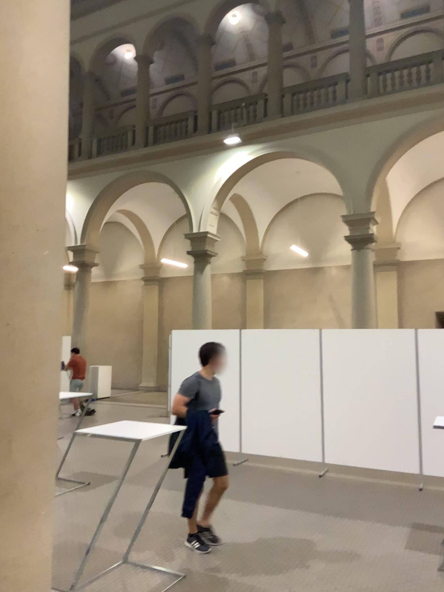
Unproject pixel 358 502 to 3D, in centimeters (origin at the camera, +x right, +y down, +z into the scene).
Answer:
(139, 215, 498)

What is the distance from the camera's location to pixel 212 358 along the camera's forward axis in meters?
4.22

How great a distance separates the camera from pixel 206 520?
4.14 meters

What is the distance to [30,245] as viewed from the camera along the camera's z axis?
249 centimetres

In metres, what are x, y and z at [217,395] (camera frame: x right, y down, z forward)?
(-0.03, 0.91, 4.24)

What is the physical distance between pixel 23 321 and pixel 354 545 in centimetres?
334

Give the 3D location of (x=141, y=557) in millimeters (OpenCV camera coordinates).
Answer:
(-632, 2116, 3877)

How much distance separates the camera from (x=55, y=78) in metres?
2.65

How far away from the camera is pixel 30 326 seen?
2.46 meters

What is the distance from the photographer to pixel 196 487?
13.2 ft

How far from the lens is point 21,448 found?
93.9 inches

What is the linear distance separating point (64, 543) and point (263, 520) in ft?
5.84

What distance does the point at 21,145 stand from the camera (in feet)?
8.25

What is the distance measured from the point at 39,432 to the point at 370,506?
369cm

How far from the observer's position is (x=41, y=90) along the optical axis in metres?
2.60
